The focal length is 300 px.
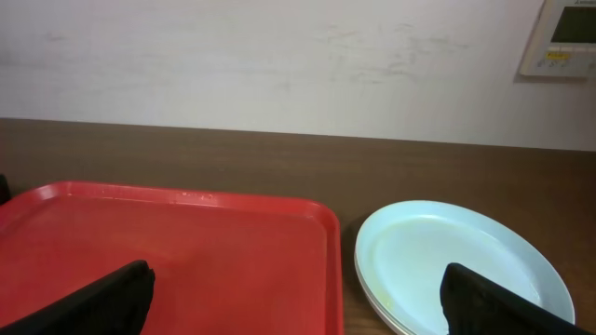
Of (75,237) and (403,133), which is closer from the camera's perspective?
(75,237)

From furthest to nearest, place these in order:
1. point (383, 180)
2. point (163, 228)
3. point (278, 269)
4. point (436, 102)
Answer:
point (436, 102) > point (383, 180) > point (163, 228) > point (278, 269)

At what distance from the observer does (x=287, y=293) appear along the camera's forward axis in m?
0.285

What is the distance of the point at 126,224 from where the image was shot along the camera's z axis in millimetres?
364

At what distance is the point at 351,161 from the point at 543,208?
283mm

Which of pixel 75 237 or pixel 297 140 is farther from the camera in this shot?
pixel 297 140

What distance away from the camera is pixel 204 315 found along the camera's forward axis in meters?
0.261

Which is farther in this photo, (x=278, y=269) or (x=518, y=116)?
(x=518, y=116)

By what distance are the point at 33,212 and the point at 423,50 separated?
639mm

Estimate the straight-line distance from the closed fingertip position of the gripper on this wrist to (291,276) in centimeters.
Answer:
22.2

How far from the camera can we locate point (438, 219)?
368mm

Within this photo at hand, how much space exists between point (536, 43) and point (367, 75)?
0.941 ft

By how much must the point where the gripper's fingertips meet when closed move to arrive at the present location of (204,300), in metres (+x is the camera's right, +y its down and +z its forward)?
(-0.083, 0.088, 0.181)

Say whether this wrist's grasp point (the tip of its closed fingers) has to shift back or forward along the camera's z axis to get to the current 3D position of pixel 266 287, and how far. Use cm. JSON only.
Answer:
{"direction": "forward", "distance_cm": 19.6}

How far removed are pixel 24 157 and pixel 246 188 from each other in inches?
15.56

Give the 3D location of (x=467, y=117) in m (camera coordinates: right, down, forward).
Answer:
(0.339, -0.096, 0.590)

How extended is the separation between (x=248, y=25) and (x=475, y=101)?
1.476 ft

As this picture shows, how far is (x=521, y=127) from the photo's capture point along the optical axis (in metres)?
0.593

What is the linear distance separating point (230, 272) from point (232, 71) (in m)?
0.407

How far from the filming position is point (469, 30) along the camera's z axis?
516 millimetres

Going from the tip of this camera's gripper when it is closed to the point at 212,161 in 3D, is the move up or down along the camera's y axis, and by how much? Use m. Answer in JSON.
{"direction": "up", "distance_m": 0.043}

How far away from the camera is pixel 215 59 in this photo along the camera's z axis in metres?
0.576

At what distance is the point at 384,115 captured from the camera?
0.602 meters

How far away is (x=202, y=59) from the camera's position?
1.896ft

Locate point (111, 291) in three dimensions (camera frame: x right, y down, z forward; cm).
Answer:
(-4.6, 3.1, 7.5)

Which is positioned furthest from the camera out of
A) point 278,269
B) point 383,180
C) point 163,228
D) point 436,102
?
point 436,102

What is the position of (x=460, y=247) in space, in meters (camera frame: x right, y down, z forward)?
(0.184, 0.090, 0.334)
